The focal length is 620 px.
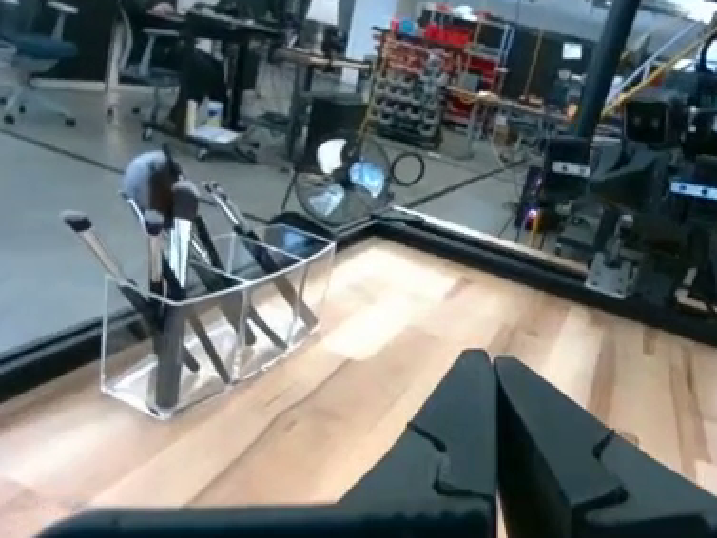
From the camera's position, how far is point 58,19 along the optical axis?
380.2cm

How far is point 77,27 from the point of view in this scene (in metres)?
3.850

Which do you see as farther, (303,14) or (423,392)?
(303,14)

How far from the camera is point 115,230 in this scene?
7.735 ft

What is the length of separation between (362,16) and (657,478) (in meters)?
4.116

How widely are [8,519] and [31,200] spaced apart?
2.459 m

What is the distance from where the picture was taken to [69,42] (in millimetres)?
3820

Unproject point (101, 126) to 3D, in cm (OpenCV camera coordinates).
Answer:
(-127.9, -72.2, 331.5)

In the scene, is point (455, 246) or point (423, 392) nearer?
point (423, 392)

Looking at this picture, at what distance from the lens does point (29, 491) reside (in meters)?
0.283

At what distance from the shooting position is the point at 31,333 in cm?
176.3

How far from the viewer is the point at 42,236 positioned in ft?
7.315

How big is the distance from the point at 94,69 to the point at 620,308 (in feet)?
13.243

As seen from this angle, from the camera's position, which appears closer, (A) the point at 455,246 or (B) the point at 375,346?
(B) the point at 375,346

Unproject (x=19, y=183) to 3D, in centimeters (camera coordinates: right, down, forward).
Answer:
(-129.4, -33.1, 257.3)

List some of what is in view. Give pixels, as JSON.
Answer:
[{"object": "clear organizer", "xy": [210, 337]}]

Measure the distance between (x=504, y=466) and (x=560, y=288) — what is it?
51.3 centimetres

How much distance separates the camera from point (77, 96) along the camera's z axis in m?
3.696
